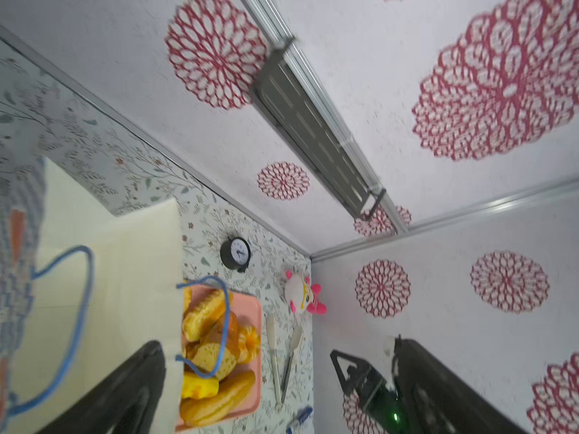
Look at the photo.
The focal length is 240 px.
Looking at point <301, 266> and point <475, 362>, what sits nearer the lens is point <475, 362>.
For point <453, 96> versus point <499, 365>, closer to the camera is point <453, 96>.
The camera sees point <240, 379> at a depth of 0.57 m.
The range from the camera to point <149, 183> is 0.58 m.
